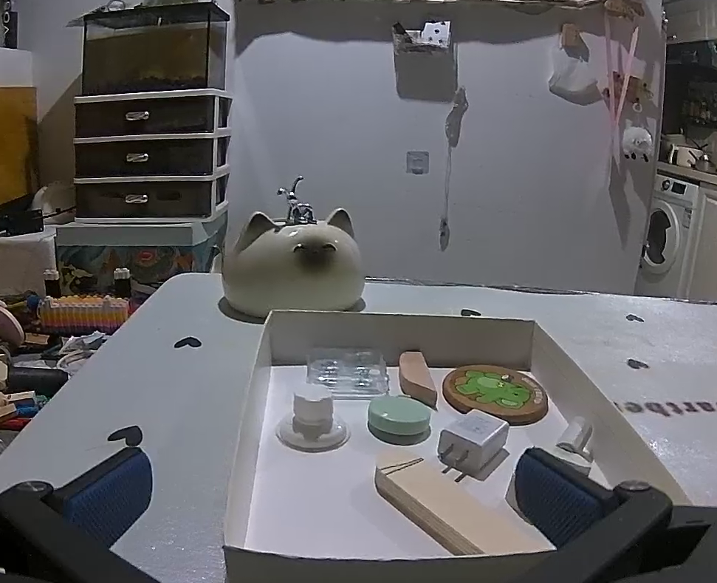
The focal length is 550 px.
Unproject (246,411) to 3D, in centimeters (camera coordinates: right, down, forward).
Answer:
(-7.6, 8.2, 36.5)

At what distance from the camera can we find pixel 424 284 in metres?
0.796

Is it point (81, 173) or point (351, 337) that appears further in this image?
point (81, 173)

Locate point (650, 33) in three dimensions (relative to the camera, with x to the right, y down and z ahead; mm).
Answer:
(780, -696, 1201)

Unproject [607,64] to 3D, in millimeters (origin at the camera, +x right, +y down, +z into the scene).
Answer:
(643, -591, 1230)

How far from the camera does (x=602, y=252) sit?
1.395m

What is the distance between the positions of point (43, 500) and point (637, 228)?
155.2cm

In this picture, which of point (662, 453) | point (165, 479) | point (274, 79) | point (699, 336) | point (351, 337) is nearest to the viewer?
point (165, 479)

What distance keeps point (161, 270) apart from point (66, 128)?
0.573m

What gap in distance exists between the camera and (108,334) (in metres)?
1.011

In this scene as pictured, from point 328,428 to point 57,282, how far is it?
2.900 feet

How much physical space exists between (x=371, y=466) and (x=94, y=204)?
100.9cm

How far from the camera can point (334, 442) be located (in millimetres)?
396

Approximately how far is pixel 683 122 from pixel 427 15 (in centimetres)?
290.9

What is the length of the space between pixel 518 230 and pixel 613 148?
346 millimetres

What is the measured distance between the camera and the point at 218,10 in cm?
110.1

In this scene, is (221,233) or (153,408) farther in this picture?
(221,233)

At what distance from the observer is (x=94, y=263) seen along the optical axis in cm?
107.2

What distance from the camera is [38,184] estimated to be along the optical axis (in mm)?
1302

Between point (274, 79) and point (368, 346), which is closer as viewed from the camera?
point (368, 346)

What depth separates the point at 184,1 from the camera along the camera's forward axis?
1102mm

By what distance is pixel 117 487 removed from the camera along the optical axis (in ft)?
0.348

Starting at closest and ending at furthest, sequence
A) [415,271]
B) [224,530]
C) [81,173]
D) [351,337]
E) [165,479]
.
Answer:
[224,530]
[165,479]
[351,337]
[81,173]
[415,271]
